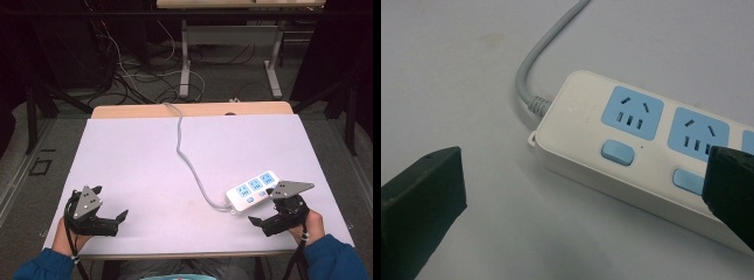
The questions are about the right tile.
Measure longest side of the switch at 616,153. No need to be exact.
In real life, the switch at 616,153 is about 2 cm long.
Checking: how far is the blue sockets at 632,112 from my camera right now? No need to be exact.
The depth of the blue sockets at 632,112 is 16 cm.
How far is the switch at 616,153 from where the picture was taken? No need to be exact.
Along the camera's viewing axis, the switch at 616,153 is 15 cm out.
